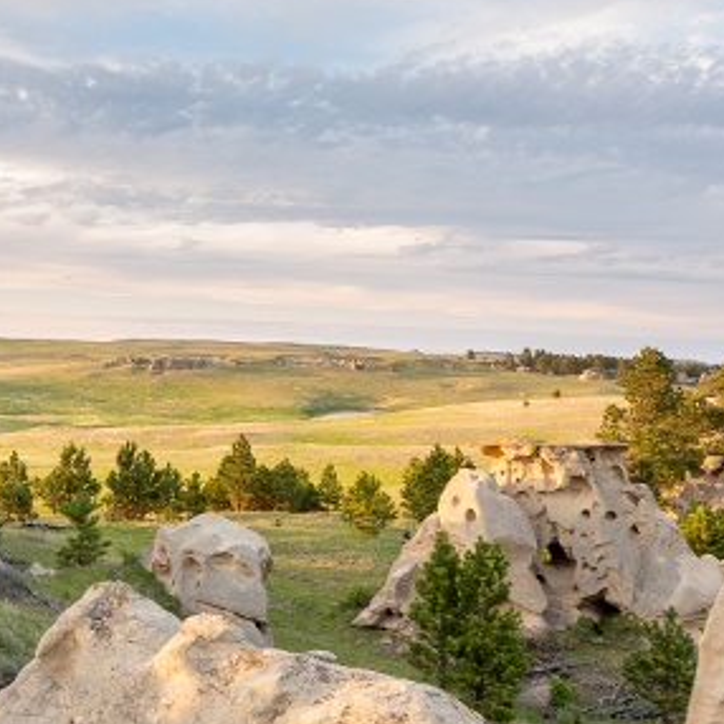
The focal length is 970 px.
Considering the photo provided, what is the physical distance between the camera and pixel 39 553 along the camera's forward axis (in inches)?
1946

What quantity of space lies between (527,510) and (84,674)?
121 ft

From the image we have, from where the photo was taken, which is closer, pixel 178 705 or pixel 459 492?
pixel 178 705

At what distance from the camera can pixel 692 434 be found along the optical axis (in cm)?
7477

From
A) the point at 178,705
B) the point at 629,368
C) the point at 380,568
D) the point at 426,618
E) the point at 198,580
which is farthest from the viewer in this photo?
the point at 629,368

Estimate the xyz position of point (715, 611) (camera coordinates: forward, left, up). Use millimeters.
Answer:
(21092, -7338, -5307)

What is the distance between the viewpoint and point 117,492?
68.5 metres

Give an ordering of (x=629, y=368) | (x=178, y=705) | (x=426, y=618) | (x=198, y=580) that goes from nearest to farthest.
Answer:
(x=178, y=705) → (x=426, y=618) → (x=198, y=580) → (x=629, y=368)

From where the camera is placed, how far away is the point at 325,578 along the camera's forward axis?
52.6m

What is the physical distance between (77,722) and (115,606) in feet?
5.30

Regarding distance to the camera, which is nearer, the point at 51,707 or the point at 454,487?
the point at 51,707

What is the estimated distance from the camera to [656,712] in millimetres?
36218

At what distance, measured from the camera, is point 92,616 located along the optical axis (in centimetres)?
1166

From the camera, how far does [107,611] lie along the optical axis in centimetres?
1176

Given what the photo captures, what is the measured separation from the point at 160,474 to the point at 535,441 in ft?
107

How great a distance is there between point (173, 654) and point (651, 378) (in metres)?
70.7

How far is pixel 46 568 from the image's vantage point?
45098 mm

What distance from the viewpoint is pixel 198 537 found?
41.7 metres

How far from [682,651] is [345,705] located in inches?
1008

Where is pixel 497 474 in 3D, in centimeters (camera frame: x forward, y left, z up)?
(4774, -640, -558)

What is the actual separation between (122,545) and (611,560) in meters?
26.8

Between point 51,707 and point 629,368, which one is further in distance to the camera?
point 629,368

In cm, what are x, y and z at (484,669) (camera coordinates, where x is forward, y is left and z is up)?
(2917, -360, -929)
